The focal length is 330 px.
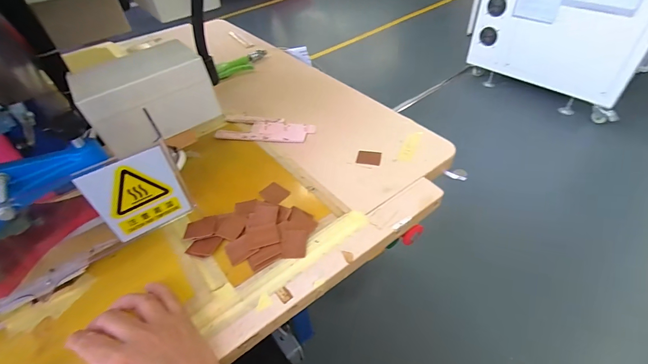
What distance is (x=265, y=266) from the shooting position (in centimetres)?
40.5

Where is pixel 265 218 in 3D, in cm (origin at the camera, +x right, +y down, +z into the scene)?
(-8.0, 5.0, 44.0)

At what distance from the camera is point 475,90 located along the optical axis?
2227mm

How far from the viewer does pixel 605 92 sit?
1709 mm

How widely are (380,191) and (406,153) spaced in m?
0.094

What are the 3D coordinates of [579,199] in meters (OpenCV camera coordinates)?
(1.743, 0.118, 2.222)

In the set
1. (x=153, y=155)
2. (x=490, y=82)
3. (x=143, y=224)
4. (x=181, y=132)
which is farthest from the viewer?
(x=490, y=82)

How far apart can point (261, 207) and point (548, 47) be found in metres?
2.071

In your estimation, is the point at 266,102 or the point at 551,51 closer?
the point at 266,102

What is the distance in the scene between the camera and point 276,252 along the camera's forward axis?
41.4 centimetres

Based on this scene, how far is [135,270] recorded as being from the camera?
423 mm

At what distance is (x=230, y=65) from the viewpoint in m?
0.775

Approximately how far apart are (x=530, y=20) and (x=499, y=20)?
0.160m

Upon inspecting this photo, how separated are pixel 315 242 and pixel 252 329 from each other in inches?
5.01

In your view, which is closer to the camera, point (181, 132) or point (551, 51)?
point (181, 132)

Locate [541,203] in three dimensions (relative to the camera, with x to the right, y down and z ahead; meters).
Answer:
(1.554, 0.153, 2.321)

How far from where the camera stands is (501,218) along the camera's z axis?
2.505 m

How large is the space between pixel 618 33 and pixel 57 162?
2.200 meters

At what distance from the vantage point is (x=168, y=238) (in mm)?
434

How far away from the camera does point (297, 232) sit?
43.6 centimetres

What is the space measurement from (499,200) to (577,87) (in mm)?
954

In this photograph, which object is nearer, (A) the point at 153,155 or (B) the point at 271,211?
(A) the point at 153,155

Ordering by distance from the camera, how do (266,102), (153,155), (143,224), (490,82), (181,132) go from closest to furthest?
(153,155) → (143,224) → (181,132) → (266,102) → (490,82)
